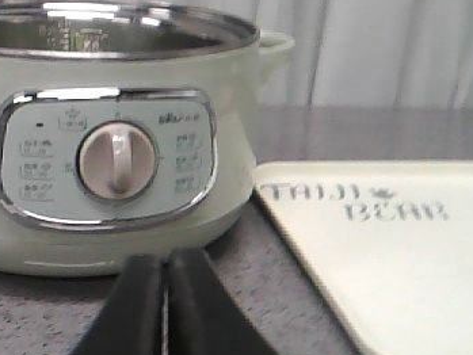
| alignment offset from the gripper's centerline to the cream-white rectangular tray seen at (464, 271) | Right 19.0 cm and down 16.4 cm |
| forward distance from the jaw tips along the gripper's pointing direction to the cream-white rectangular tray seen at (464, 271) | 25.0 cm |
